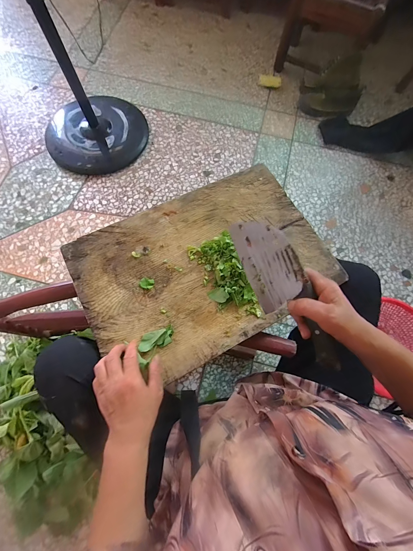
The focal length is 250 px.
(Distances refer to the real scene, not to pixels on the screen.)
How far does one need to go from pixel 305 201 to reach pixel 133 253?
793mm

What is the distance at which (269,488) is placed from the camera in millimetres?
213

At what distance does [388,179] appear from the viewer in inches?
40.06

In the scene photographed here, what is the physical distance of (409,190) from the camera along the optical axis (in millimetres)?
1007

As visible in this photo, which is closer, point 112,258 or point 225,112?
point 112,258

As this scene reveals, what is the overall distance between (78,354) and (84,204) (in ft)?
2.450

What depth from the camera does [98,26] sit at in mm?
1277

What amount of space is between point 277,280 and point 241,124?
1.010 m

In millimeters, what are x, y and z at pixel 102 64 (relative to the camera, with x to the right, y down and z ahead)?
(-503, -1016, 1194)

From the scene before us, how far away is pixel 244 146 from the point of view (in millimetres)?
1082

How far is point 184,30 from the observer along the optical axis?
127.9 cm

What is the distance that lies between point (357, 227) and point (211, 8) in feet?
4.643

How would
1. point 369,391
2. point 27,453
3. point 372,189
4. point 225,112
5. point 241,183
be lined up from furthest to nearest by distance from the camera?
point 225,112, point 372,189, point 27,453, point 241,183, point 369,391

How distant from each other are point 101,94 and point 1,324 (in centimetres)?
111.6

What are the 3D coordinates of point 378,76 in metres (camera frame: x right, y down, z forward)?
(0.782, -0.904, 1.128)

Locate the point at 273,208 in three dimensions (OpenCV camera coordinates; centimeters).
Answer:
(14.9, -14.9, 54.6)

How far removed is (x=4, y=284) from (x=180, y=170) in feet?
2.558

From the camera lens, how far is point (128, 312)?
45.7cm

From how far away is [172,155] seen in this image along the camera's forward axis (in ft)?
3.475

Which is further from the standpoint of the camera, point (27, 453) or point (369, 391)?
point (27, 453)

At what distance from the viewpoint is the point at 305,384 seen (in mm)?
477

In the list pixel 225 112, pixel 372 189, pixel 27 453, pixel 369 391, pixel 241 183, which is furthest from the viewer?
pixel 225 112

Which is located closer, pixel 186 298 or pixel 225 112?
pixel 186 298
